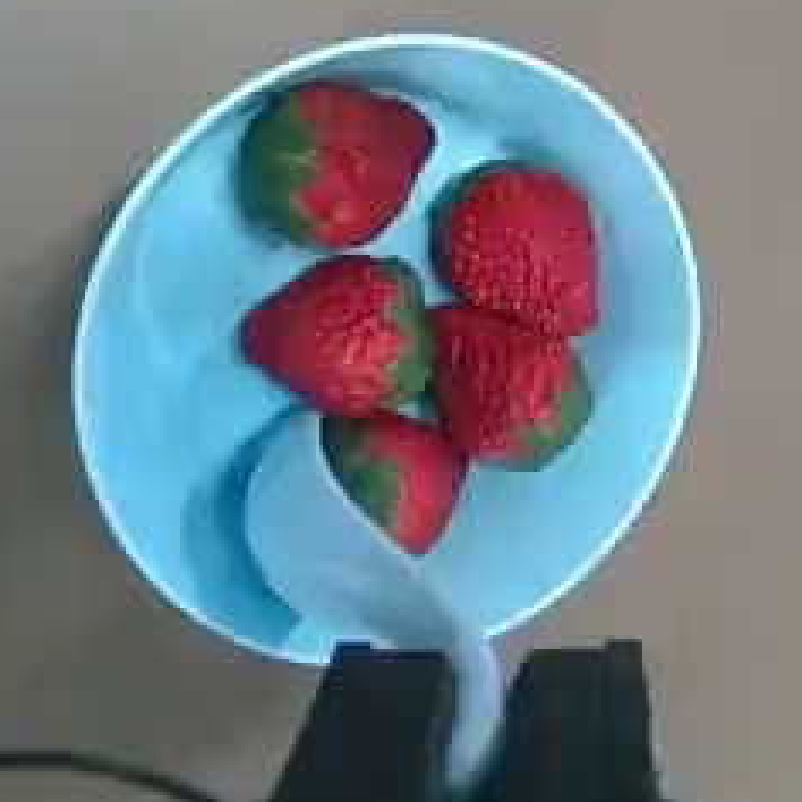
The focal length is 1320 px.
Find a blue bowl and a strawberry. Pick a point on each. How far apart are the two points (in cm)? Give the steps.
Blue bowl: at (178, 416), depth ≈ 25.5 cm
Strawberry: at (331, 154), depth ≈ 24.1 cm
Difference in the image plane ≈ 5.9 cm
Depth difference = 25.5 - 24.1 = 1.4 cm
Straight-line distance = √(difference in the image plane² + depth difference²) = √(5.9² + 1.4²) = 6.1 cm
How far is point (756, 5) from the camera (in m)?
0.315
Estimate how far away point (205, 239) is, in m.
0.257
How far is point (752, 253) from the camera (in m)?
0.327
